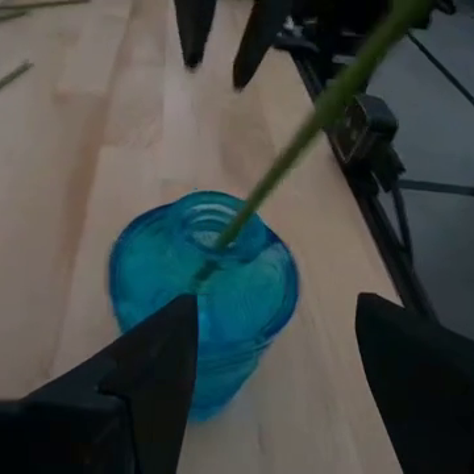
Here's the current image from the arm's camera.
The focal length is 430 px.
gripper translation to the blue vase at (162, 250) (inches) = 1.5 left; 0.1 up; 1.5 forward
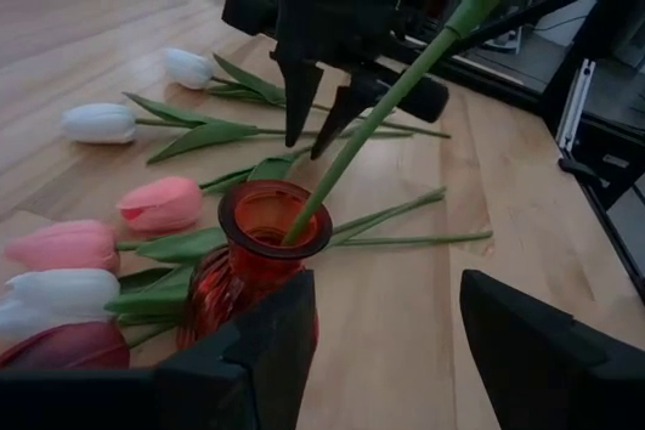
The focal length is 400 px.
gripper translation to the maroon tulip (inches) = 4.8 left; 1.8 down; 1.3 forward
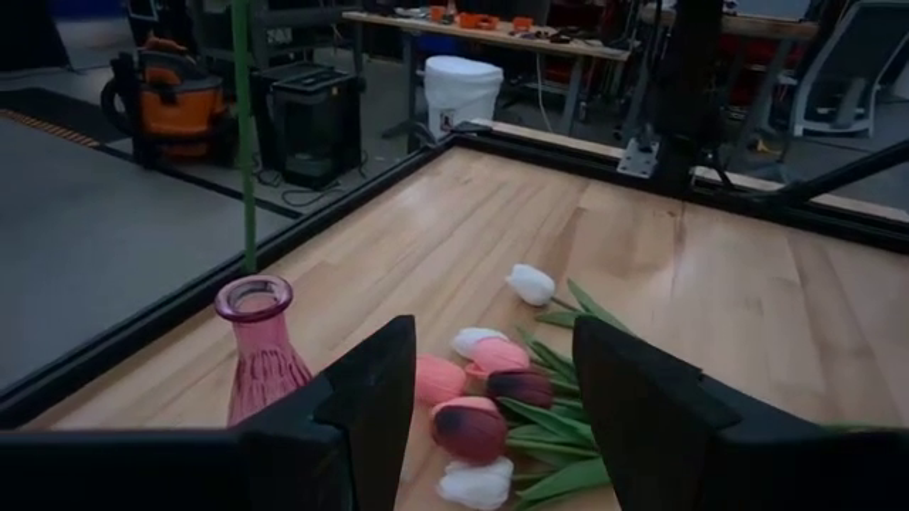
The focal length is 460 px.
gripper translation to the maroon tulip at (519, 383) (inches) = 1.3 right; 5.3 down; 6.9 forward
